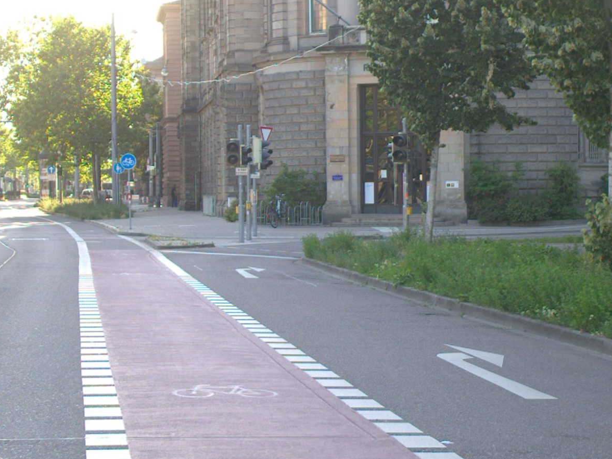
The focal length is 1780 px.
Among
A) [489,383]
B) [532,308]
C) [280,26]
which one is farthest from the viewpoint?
[280,26]

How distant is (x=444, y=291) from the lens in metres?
26.2

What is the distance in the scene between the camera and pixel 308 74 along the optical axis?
7203 cm

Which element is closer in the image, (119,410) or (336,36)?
(119,410)

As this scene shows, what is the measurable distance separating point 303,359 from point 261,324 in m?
4.23

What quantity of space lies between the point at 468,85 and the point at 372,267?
19.0 feet

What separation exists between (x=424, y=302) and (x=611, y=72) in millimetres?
4319

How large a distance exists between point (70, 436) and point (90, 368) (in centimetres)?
432

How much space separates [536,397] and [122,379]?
10.7 feet

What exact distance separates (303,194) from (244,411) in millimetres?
57956

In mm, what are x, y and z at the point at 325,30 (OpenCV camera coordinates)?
(788, -7969, 72081)

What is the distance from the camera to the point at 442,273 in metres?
27.0

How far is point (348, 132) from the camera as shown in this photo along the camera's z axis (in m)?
69.5

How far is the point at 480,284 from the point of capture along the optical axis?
2443 centimetres

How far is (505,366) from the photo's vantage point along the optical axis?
1598cm

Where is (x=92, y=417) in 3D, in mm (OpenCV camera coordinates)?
(-1409, 1233, 11792)

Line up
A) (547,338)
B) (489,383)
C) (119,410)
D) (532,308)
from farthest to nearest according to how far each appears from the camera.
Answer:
(532,308) → (547,338) → (489,383) → (119,410)

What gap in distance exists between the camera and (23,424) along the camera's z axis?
37.4 feet

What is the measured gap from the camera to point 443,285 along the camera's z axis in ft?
87.5

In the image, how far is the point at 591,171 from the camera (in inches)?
2687

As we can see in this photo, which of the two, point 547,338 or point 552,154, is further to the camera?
point 552,154

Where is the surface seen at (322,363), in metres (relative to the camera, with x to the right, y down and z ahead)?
(0.14, 1.18, 15.83)

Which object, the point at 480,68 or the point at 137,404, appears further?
the point at 480,68
